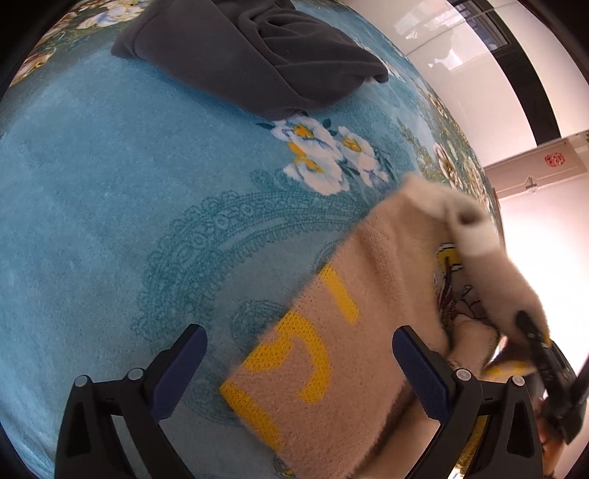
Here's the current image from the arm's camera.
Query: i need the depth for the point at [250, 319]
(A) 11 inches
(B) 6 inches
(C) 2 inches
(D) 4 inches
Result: B
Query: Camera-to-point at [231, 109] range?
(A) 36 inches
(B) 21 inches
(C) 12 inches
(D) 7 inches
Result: D
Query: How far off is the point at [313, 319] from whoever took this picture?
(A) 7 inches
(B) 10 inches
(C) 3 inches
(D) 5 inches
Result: A
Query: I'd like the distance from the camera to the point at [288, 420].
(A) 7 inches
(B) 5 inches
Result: B
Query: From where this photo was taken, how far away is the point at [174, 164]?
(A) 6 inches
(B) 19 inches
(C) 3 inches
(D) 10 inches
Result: A
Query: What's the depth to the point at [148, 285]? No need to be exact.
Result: 5 inches
